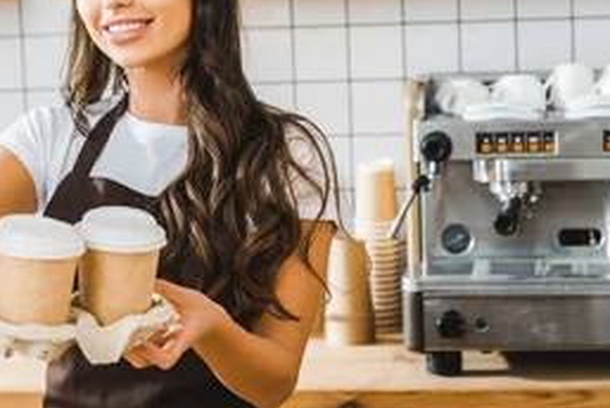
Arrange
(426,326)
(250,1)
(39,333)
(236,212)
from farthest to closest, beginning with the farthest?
(250,1) → (426,326) → (236,212) → (39,333)

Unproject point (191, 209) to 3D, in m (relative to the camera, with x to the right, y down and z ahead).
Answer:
(-0.14, 0.01, 1.81)

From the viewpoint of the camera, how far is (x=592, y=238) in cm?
255

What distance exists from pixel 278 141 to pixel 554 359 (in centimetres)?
91

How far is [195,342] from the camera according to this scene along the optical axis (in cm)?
167

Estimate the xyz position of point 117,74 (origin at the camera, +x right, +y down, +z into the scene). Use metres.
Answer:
(-0.25, -0.17, 1.99)

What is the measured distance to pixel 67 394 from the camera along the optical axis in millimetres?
1918

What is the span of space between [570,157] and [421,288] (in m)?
0.33

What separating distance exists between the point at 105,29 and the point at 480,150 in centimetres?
87

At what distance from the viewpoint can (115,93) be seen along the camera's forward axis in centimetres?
201

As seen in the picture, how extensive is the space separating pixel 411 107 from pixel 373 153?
26cm

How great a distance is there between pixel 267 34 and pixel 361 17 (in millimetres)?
193

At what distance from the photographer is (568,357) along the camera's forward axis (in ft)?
8.34

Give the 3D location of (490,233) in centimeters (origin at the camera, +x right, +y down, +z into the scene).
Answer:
(32, 5, 255)

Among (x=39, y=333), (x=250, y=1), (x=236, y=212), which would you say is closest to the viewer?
(x=39, y=333)

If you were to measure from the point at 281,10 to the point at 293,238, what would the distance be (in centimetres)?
122

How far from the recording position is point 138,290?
1.42 m

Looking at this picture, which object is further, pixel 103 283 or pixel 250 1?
pixel 250 1

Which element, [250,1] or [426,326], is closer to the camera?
[426,326]

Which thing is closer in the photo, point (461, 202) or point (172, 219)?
point (172, 219)

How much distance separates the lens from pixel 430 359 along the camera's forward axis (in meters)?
2.48

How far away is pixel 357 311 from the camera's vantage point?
2.67m

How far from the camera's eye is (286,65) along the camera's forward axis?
297 centimetres
